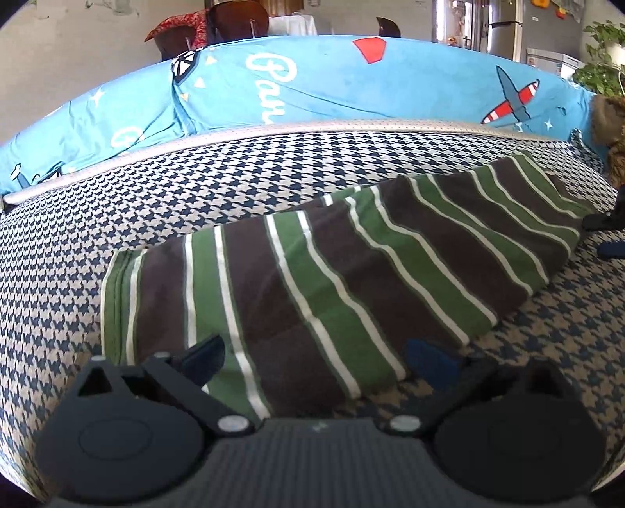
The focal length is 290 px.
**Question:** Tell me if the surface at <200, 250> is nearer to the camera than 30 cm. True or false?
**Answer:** true

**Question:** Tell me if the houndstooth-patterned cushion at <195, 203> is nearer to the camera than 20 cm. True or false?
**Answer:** false

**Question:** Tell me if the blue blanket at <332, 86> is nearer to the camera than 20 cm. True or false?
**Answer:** false

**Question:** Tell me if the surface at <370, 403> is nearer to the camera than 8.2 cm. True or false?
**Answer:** false

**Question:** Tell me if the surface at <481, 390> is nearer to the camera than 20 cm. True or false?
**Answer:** true

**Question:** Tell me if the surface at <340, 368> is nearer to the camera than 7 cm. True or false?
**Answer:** false

